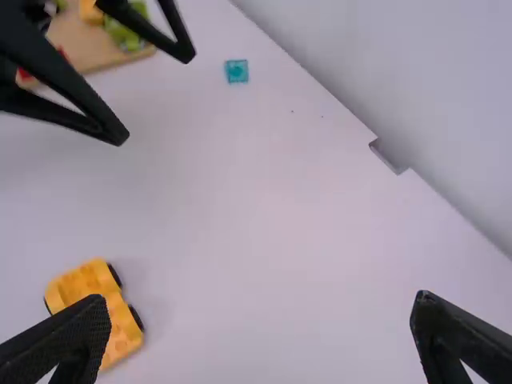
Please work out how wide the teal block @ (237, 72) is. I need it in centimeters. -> 3.8 centimeters
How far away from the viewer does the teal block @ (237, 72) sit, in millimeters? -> 494 millimeters
